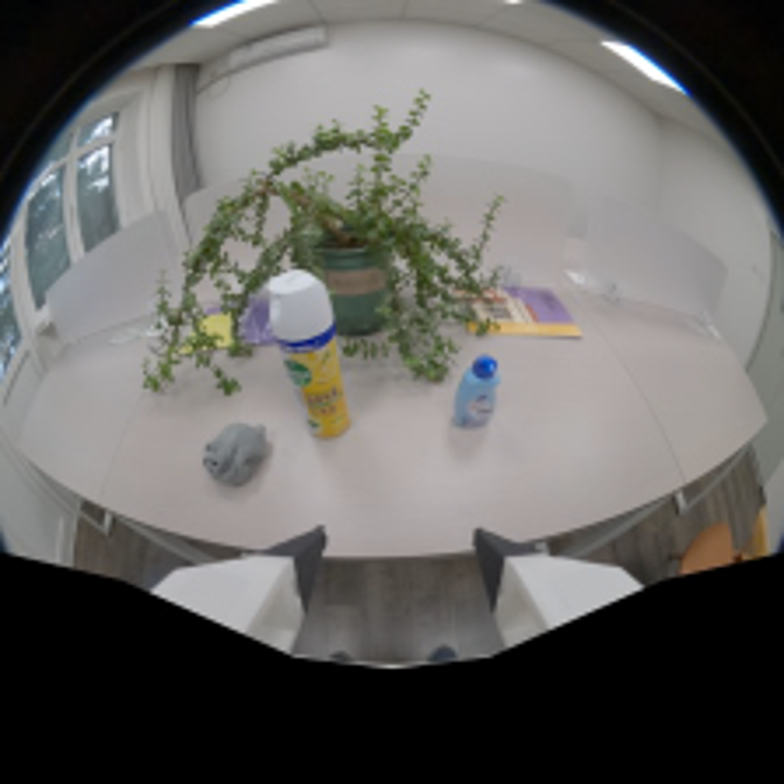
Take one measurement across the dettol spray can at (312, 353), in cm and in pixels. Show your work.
Actual size ≈ 5.3 cm
Endpoints: (285, 359), (336, 348)
Size in pixels = sqrt((336 - 285)^2 + (359 - 348)^2) = 52 px
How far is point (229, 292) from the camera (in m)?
0.533
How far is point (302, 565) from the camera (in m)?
0.102
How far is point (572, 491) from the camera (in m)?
0.329
